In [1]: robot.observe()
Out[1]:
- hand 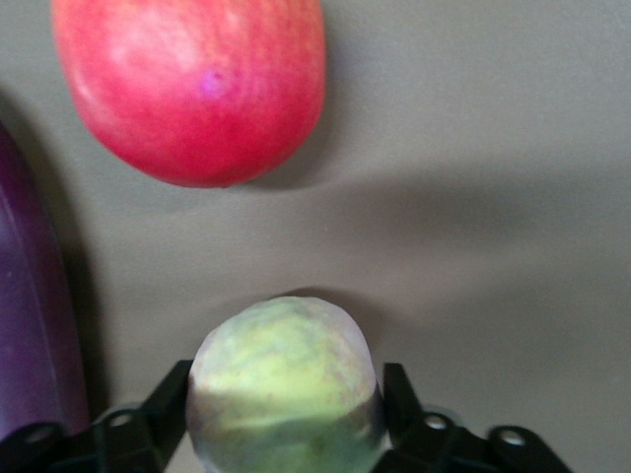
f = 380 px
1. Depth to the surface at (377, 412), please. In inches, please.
~5.1 inches
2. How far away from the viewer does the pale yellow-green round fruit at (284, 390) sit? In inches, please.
~4.6 inches
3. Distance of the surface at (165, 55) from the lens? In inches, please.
~3.4 inches
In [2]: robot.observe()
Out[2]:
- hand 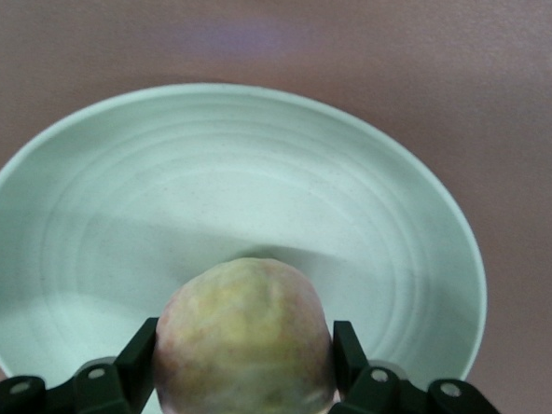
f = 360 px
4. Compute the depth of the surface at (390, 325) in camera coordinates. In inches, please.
~7.1 inches
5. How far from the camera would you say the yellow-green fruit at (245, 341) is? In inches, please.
~4.5 inches
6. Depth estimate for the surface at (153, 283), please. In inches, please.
~6.9 inches
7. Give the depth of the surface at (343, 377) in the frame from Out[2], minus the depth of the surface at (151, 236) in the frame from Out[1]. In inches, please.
-1.9 inches
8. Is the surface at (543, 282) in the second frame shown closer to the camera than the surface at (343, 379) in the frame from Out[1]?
no
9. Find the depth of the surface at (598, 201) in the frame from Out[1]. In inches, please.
~5.9 inches
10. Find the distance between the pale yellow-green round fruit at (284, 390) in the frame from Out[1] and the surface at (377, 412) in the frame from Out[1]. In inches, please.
~1.4 inches
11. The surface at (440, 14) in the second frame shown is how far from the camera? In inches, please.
~5.1 inches
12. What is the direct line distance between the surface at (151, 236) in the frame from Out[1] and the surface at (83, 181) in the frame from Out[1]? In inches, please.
~1.5 inches
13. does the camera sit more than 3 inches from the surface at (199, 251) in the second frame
yes
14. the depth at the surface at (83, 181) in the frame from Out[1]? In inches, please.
~6.7 inches
